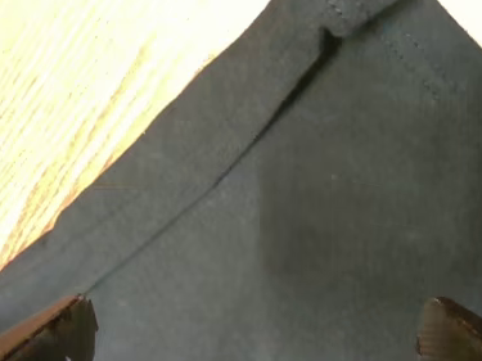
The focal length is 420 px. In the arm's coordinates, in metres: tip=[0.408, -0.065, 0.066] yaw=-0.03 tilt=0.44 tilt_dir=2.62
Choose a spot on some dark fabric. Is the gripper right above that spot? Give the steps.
Dark fabric: at (352, 181)
Going straight down, the gripper lands at: (330, 216)
Offset right in the image ≈ 0.009 m
Offset up in the image ≈ 0.014 m
Image right, in the arm's axes = (cos(yaw), sin(yaw)) = (cos(-0.03), sin(-0.03)) = (1.000, -0.030)
Image up, in the arm's axes = (-sin(yaw), cos(yaw)) = (0.030, 1.000)
Move = offset right * image right + offset up * image up = 0.009 * (1.000, -0.030) + 0.014 * (0.030, 1.000) = (0.009, 0.014) m
New position = tip + move = (0.408, -0.065) + (0.009, 0.014) = (0.417, -0.051) m
Length of the move = sqrt(0.009^2 + 0.014^2) = 0.017 m
Lined up (within 0.02 m)? 0.017 < 0.02, so yes
